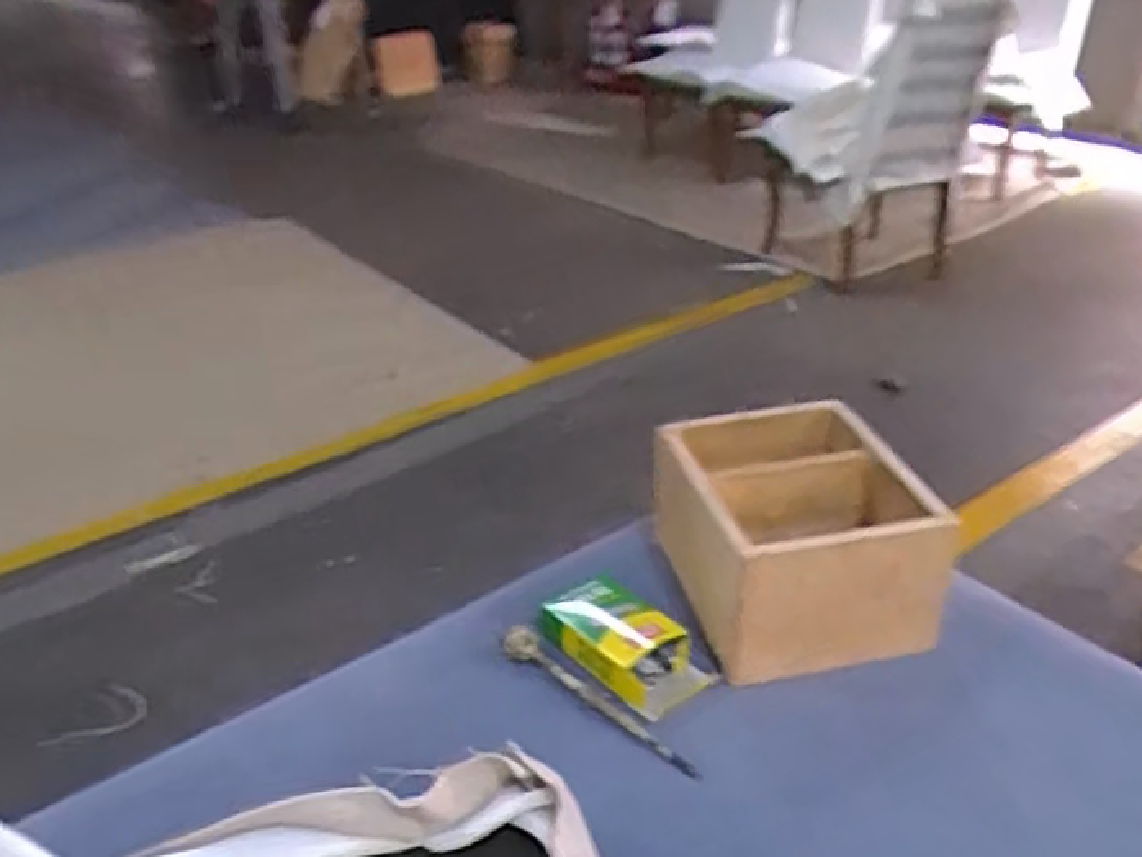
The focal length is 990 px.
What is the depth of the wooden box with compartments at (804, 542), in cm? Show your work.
Edge pixels: (654, 534), (959, 534)
Real size across the view ≈ 27.3 cm
Size in pixels = 959 − 654 = 305 px
Depth = focal length × real size ÷ size in pixels = 990 × 27.3 ÷ 305 = 88.6 cm
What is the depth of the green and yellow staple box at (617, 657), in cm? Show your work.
Edge pixels: (564, 592), (692, 696)
Real size across the view ≈ 14.2 cm
Size in pixels = √((692 − 564)² + (696 − 592)²) = 165 px
Depth = focal length × real size ÷ size in pixels = 990 × 14.2 ÷ 165 = 85.2 cm
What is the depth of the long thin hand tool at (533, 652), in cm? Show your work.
Edge pixels: (500, 639), (698, 771)
Real size across the view ≈ 19.2 cm
Size in pixels = √((698 − 500)² + (771 − 639)²) = 238 px
Depth = focal length × real size ÷ size in pixels = 990 × 19.2 ÷ 238 = 79.9 cm
